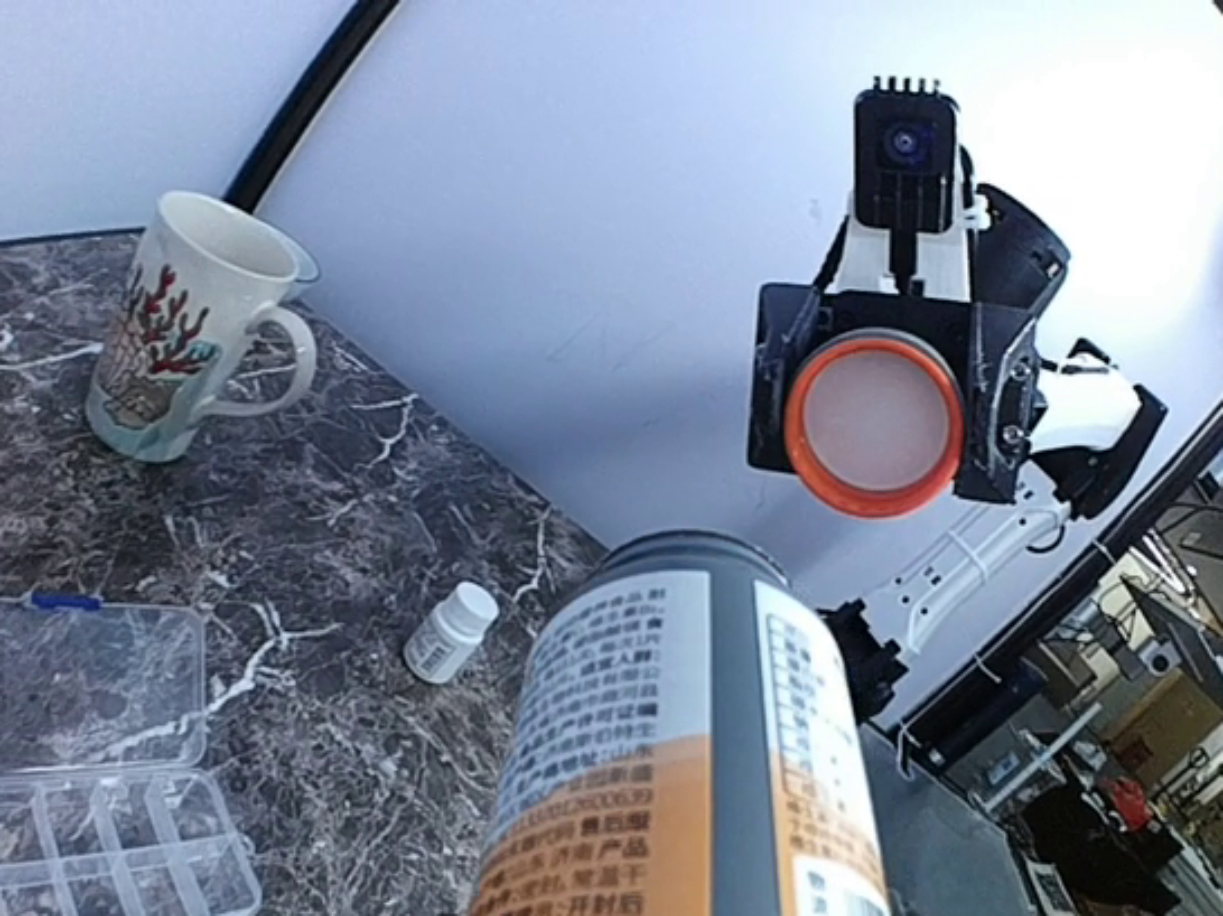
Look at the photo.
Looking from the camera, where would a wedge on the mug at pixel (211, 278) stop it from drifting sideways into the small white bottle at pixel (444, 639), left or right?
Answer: right
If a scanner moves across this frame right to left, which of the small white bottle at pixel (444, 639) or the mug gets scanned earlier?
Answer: the small white bottle
